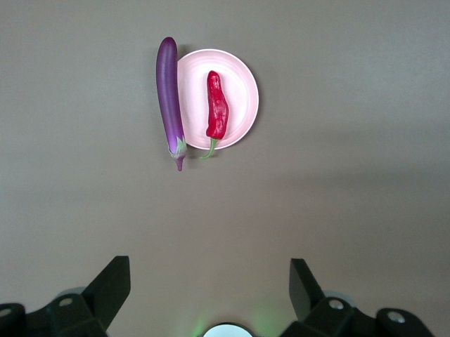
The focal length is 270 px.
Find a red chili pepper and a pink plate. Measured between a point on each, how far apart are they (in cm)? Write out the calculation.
Red chili pepper: pixel (218, 117), depth ≈ 54.9 cm
Pink plate: pixel (240, 88), depth ≈ 55.9 cm
Gap across the image ≈ 7.7 cm
Depth gap = 55.9 - 54.9 = 1.0 cm
Distance = sqrt(gap across the image^2 + depth gap^2) = sqrt(7.7^2 + 1.0^2) = 7.8 cm
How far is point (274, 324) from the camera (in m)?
0.683
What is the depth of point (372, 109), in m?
0.552
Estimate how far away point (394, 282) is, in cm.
63.4
